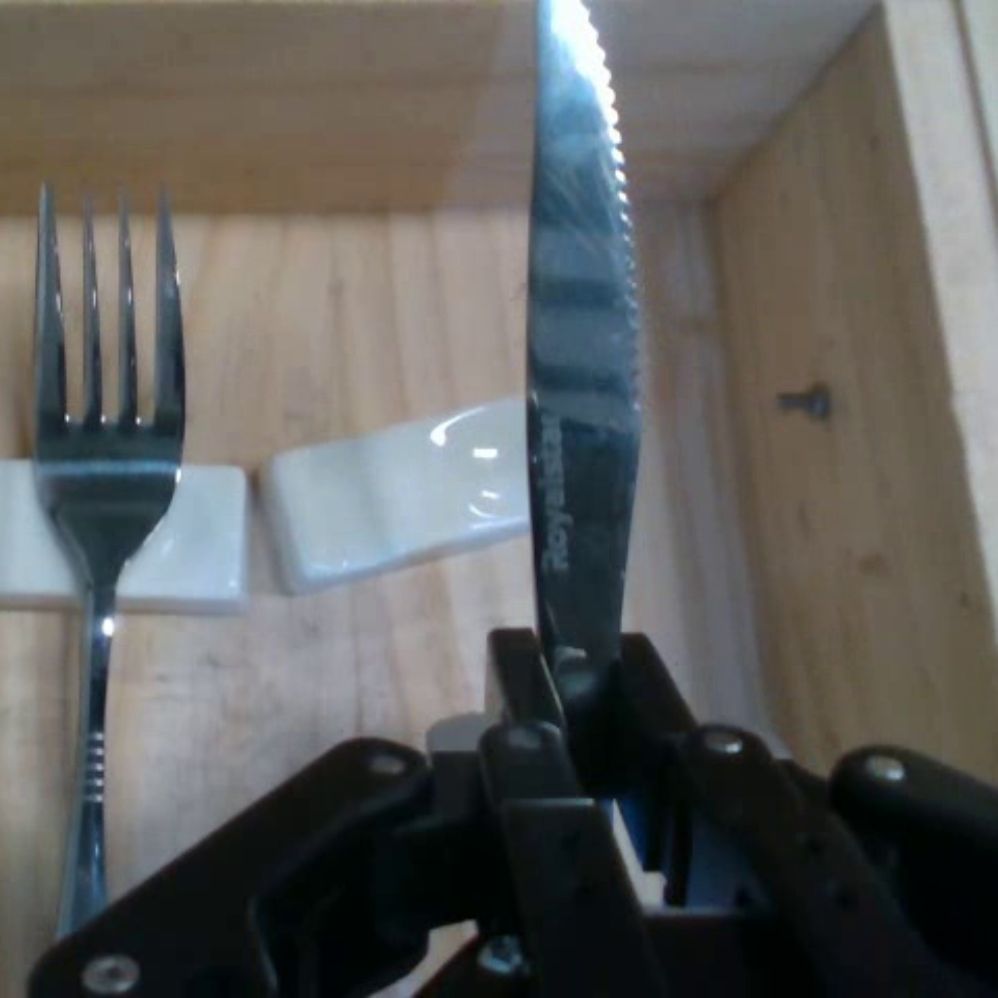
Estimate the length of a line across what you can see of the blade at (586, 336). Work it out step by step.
Physical span: about 1.5 cm
Edge pixels: (527, 336), (639, 336)
Span in the image = 639 - 527 = 112 px
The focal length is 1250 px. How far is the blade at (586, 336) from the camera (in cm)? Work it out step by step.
Distance from the camera = focal length * physical span / span in the image = 1250 * 1.5 / 112 = 16.7 cm
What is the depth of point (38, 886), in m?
0.27
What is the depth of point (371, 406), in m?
0.31
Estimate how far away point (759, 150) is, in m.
0.30
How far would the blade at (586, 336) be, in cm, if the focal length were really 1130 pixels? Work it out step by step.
Distance from the camera = focal length * physical span / span in the image = 1130 * 1.5 / 112 = 15.1 cm
